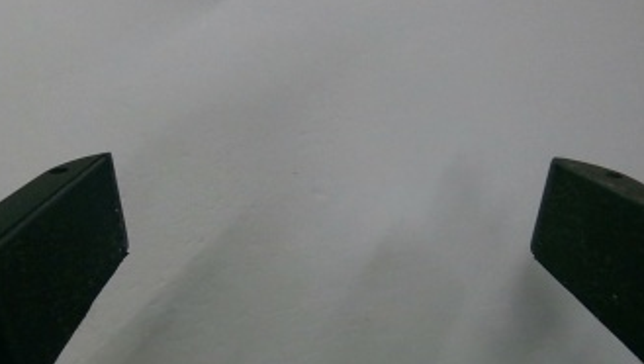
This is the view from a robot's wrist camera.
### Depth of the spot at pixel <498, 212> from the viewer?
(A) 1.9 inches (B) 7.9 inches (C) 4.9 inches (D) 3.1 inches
C

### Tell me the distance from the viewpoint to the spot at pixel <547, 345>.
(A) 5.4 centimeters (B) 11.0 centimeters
B

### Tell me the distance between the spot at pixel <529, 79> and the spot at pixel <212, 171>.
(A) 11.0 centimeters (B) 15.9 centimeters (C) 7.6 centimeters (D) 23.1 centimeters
A

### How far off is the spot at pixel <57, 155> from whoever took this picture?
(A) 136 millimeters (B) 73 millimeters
A

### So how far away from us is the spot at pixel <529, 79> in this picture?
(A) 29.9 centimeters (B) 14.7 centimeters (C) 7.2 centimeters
B

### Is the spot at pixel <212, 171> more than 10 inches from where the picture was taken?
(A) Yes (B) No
B

